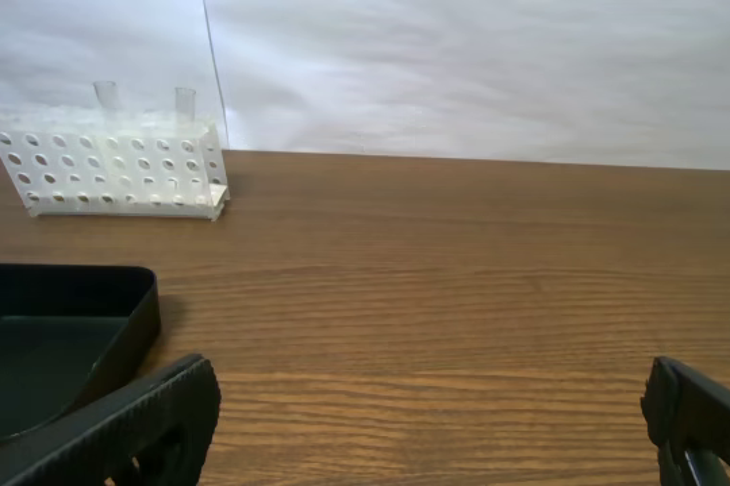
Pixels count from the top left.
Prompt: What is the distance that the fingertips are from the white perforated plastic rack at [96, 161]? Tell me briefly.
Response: Around 44.8 cm, I'd say.

